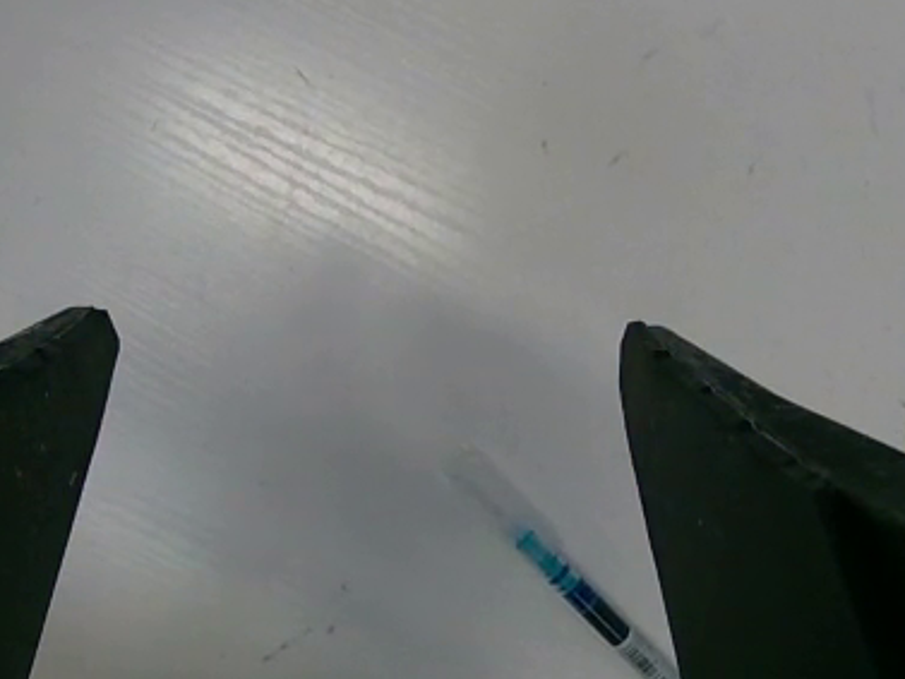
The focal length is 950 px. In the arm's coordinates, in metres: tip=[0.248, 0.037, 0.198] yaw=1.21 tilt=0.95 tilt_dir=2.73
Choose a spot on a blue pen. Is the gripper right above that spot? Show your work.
Blue pen: at (579, 596)
Spot straight below the gripper: (341, 311)
Offset right in the image: about 0.085 m
Offset up in the image: about -0.100 m
Image right, in the arm's axes = (cos(yaw), sin(yaw)) = (cos(1.21), sin(1.21)) = (0.353, 0.936)
Image up, in the arm's axes = (-sin(yaw), cos(yaw)) = (-0.936, 0.353)
Move = offset right * image right + offset up * image up = 0.085 * (0.353, 0.936) + (-0.100) * (-0.936, 0.353) = (0.124, 0.044) m
Goal = tip + move = (0.248, 0.037) + (0.124, 0.044) = (0.372, 0.081) m
Length of the move = sqrt(0.124^2 + 0.044^2) = 0.132 m
Lined up (within 0.02 m)? 0.132 >= 0.02, so no
